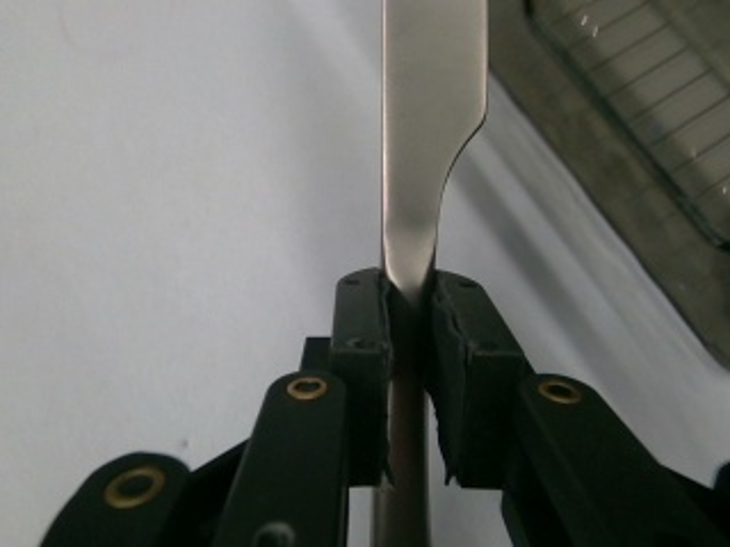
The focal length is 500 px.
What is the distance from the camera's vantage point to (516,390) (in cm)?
7.1

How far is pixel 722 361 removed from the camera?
5.48 inches

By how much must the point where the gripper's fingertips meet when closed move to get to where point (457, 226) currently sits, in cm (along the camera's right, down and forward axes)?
(2.1, -2.0, 3.6)

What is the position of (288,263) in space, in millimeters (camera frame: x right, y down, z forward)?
(-23, -3, 146)

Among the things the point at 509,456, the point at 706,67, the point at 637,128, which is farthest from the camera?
the point at 637,128

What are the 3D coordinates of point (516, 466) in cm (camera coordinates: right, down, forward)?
(2.2, 2.8, 7.2)

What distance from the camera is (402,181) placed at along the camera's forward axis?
93 millimetres

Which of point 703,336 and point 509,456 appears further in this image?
point 703,336

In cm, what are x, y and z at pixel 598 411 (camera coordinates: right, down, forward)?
(3.1, 1.8, 6.5)

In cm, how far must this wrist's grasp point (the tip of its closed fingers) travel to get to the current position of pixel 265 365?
4.8

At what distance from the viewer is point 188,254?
14.7 cm

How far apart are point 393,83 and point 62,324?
119 mm

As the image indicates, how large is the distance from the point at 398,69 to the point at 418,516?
81mm

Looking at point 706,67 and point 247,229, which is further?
point 247,229

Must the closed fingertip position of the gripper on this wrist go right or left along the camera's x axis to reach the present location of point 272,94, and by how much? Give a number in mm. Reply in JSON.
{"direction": "left", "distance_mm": 36}

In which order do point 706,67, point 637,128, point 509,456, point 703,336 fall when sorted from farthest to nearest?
point 703,336 → point 637,128 → point 706,67 → point 509,456

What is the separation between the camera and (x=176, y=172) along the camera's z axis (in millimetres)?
153

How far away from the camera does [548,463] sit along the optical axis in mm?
60

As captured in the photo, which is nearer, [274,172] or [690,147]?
[690,147]

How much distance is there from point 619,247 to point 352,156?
0.08 m

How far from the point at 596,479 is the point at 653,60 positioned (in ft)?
0.30

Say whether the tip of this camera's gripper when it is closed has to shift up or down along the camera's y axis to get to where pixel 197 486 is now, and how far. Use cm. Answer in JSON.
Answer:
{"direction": "down", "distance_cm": 1.9}

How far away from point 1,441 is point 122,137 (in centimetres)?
9.6

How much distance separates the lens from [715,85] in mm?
96

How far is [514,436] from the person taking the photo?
7.3 cm

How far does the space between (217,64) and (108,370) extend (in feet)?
0.34

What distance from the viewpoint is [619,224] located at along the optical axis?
5.69 inches
